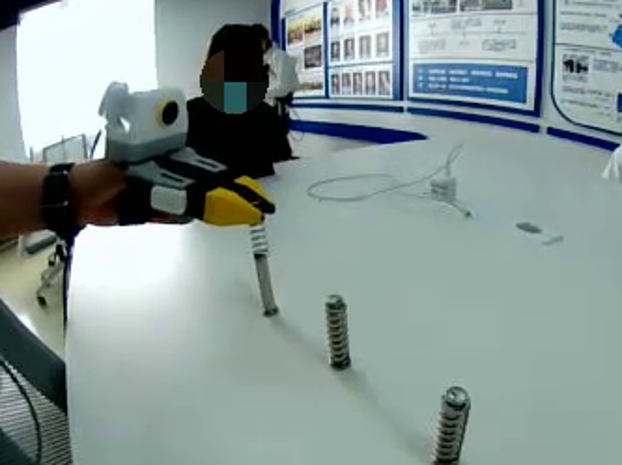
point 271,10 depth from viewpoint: 452.3cm
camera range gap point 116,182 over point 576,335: 6.0cm
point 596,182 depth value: 77.9cm
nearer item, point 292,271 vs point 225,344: Point 225,344
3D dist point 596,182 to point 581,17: 153.5cm
